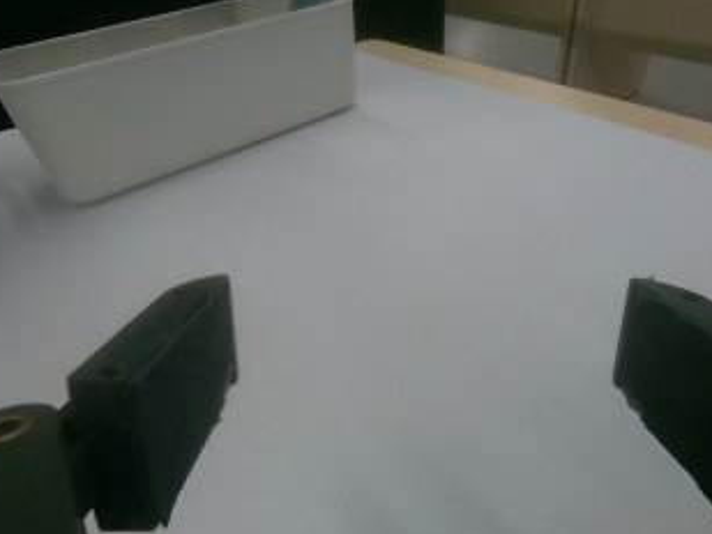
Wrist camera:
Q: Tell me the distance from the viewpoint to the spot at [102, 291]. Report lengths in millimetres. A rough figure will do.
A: 300 millimeters
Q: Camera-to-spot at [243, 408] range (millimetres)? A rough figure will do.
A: 226 millimeters
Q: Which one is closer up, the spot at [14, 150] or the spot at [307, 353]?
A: the spot at [307, 353]
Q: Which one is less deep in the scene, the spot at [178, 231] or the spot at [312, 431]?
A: the spot at [312, 431]
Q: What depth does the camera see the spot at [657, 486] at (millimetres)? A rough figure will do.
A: 177 millimeters
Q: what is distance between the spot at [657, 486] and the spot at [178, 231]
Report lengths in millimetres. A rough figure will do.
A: 300 millimeters
